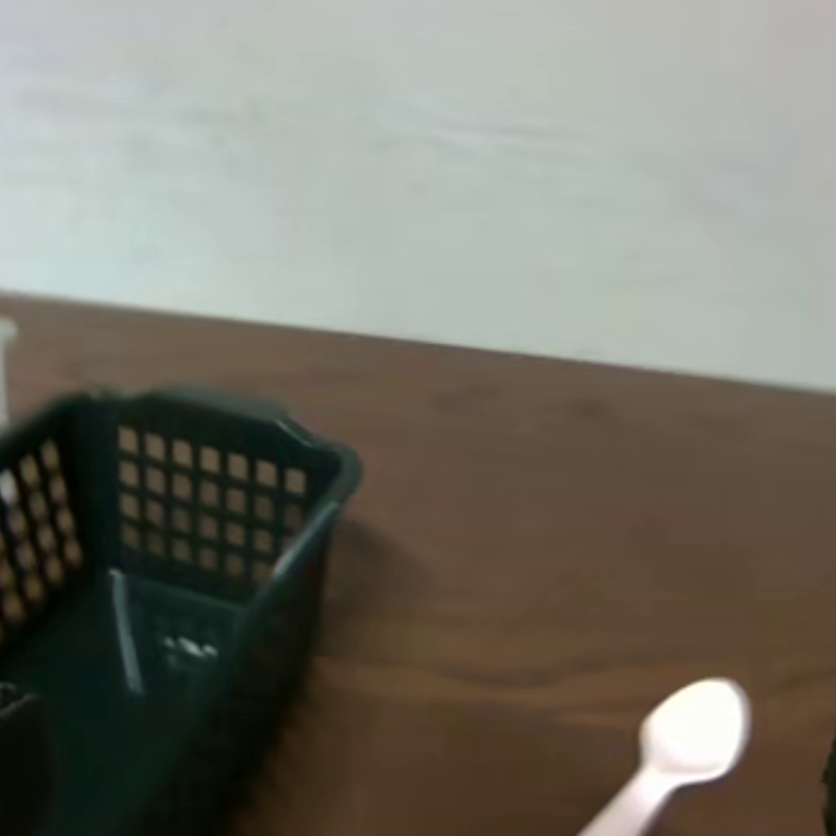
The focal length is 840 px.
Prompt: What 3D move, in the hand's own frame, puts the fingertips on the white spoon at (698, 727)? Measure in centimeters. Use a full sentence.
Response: The TCP reaches the white spoon at (698, 727) after a tool-frame translation of 10.1 centimeters right, 15.3 centimeters down and 17.3 centimeters forward.

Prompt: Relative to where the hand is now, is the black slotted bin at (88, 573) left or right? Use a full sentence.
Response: For alignment with the black slotted bin at (88, 573), the direction of travel is left.

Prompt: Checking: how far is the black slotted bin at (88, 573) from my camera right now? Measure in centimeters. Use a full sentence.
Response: Relative to the camera, the black slotted bin at (88, 573) sits at a depth of 35.0 centimeters.

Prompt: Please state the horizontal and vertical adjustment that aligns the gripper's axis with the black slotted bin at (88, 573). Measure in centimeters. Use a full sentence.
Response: To center the black slotted bin at (88, 573) on the tool axis, the gripper moves 14.6 centimeters left and 11.8 centimeters down.

